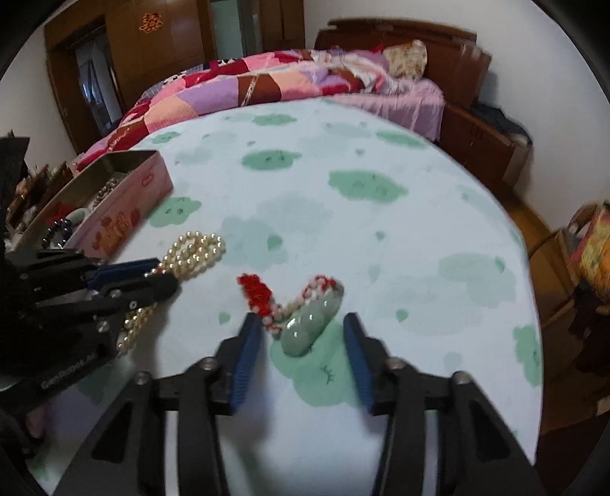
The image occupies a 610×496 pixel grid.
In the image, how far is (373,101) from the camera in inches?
34.86

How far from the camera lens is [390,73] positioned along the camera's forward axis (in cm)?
103.6

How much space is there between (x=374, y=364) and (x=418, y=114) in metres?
1.39

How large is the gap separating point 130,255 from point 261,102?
2.883ft

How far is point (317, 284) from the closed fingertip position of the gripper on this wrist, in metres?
0.03

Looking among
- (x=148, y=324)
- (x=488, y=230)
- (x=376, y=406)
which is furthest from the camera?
(x=488, y=230)

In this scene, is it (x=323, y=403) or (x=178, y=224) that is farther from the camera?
(x=178, y=224)

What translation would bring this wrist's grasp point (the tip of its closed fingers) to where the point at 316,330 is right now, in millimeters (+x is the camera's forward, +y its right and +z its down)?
(-11, 9, 0)

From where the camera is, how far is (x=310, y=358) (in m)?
0.11

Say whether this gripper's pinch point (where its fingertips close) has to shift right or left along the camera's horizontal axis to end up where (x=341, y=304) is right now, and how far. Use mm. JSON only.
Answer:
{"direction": "right", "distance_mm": 24}

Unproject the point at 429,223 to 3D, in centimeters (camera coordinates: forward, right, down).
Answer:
(15.9, 10.2, -2.8)

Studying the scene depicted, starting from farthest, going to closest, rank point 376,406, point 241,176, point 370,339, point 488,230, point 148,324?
point 241,176
point 488,230
point 148,324
point 370,339
point 376,406

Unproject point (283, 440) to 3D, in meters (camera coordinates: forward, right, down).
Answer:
(0.085, -0.007, 0.084)

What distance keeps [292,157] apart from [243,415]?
9.05 inches

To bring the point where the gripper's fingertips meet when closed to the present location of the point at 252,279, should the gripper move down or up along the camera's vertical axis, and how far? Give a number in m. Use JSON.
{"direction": "up", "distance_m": 0.025}

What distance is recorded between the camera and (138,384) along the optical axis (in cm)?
5.9

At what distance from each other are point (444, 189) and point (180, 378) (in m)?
0.24

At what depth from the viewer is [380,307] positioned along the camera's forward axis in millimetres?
125

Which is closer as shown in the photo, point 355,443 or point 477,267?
point 355,443

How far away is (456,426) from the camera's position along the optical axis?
0.148 feet

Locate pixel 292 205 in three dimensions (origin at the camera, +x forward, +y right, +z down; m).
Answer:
(0.184, -0.004, -0.044)

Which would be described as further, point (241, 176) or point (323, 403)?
point (241, 176)

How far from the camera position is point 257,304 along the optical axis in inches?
5.07

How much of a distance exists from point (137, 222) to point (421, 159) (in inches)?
11.93

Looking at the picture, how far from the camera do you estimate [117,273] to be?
0.380ft

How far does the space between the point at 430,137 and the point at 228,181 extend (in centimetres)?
142.5

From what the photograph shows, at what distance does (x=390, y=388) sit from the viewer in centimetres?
6.8
